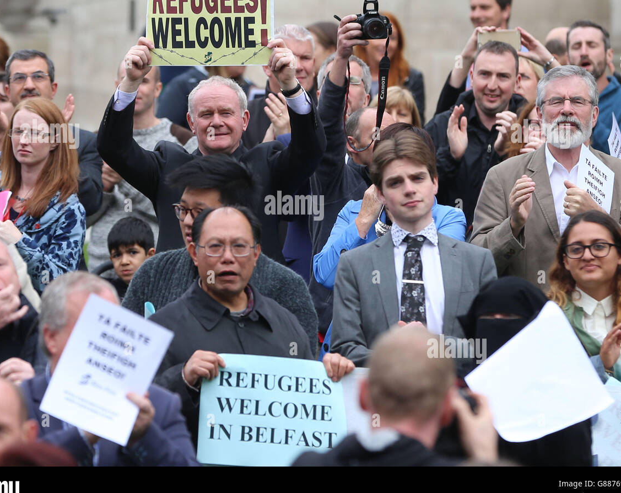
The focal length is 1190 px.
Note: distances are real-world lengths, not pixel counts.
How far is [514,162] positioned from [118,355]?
317 cm

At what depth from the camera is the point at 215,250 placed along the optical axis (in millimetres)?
5507

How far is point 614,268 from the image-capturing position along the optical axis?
19.3 ft

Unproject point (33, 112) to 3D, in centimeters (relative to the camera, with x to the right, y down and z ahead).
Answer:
(-165, -80, 705)

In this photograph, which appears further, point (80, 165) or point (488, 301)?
point (80, 165)

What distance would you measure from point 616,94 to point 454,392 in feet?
18.8

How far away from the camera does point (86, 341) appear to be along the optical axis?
4439 mm

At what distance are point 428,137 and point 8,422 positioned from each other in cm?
315

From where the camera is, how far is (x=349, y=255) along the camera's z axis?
5875 mm

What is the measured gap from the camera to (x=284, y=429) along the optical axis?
548 cm

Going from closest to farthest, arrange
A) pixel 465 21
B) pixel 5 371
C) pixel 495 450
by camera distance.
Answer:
1. pixel 495 450
2. pixel 5 371
3. pixel 465 21

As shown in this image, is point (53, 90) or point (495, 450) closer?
point (495, 450)

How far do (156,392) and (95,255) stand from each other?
3901 mm

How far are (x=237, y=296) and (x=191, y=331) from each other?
28 centimetres

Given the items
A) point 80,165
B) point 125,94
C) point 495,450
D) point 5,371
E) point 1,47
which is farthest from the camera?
point 1,47

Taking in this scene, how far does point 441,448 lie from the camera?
399 cm

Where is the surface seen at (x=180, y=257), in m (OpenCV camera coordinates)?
(-0.66, 0.06, 6.05)

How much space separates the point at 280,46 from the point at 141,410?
2764 millimetres

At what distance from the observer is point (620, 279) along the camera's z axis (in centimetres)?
586

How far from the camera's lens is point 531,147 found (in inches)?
276

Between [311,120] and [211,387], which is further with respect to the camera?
[311,120]

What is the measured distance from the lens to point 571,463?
5.14 m

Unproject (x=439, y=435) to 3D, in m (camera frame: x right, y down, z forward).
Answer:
(0.43, 0.63, 3.99)
